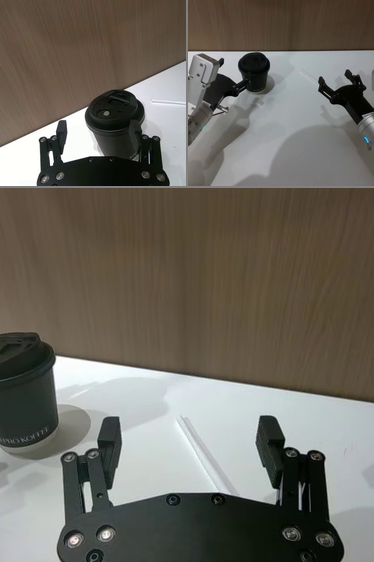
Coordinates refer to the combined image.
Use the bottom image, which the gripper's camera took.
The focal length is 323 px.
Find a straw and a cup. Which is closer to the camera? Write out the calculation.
Straw: at (203, 453), depth: about 32.6 cm
Cup: at (12, 397), depth: about 28.3 cm
Depths: 28.3 < 32.6
Closer to the camera: cup
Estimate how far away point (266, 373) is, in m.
0.417
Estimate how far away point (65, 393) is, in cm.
42.2
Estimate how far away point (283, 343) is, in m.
0.391
